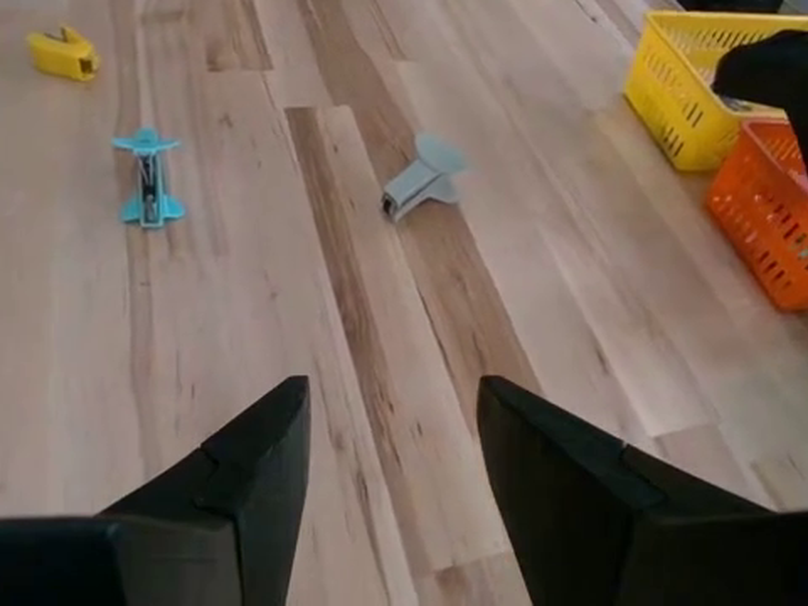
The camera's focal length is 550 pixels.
To be in line with the orange basket seen at column 802, row 251, the fingertips should slide 0.233m to the right.
The distance from the fingertips to the yellow basket seen at column 694, row 125 is 0.348m.
Measured along the approach axis, the fingertips are short of the orange basket seen at column 802, row 251 by 0.189m.
